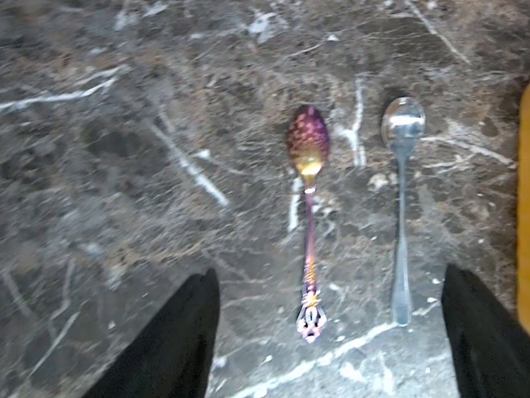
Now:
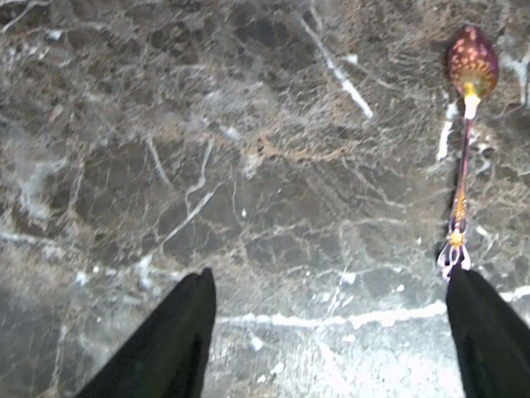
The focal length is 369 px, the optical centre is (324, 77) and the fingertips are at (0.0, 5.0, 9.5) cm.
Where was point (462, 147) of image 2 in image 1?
[308, 216]
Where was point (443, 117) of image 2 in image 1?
[290, 191]
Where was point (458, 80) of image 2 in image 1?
[298, 156]
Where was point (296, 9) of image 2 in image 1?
[146, 116]
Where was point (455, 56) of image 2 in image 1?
[295, 132]
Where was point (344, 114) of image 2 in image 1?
[201, 207]
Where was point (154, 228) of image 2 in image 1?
[18, 364]
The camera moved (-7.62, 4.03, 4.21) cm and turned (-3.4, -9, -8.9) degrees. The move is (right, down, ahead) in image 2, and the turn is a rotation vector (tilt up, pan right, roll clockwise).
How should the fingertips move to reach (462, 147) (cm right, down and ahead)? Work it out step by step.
Match in image 1: (308, 216)
Lens distortion: small
Corrected for the turn = (308, 216) rotated by (3.4, 9, 8.9) degrees = (346, 192)
Parallax in x = 346 - 462 = -116 px
Pixels from centre = 346 - 324 = 22 px
Depth = (focal length × move right - pixels from centre × move ahead) / parallax = (369 × (-7.62) - 22 × 4.21) / (-116) = (-2811.78 - 92.62) / (-116) = -2904.4 / (-116) = 25.0 cm
Right of the camera ≈ 9.3 cm
Down from the camera ≈ 4.4 cm
Offset = (right, down, depth) - fingertips = (9.3, 4.4, 25.0) - (0.0, 5.0, 9.5) = (9.3, -0.6, 15.5) cm
Is that point where the fingertips would close? no
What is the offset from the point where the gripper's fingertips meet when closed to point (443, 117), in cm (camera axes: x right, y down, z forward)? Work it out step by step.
Match in image 1: (290, 191)
Lens distortion: small
Corrected for the turn = (290, 191) rotated by (3.4, 9, 8.9) degrees = (333, 165)
Parallax in x = 333 - 443 = -110 px
Pixels from centre = 333 - 324 = 9 px
Depth = (focal length × move right - pixels from centre × move ahead) / parallax = (369 × (-7.62) - 9 × 4.21) / (-110) = (-2811.78 - 37.89) / (-110) = -2849.67 / (-110) = 25.9 cm
Right of the camera ≈ 8.3 cm
Down from the camera ≈ 2.6 cm
Offset = (right, down, depth) - fingertips = (8.3, 2.6, 25.9) - (0.0, 5.0, 9.5) = (8.3, -2.4, 16.4) cm
Is that point where the fingertips would close? no
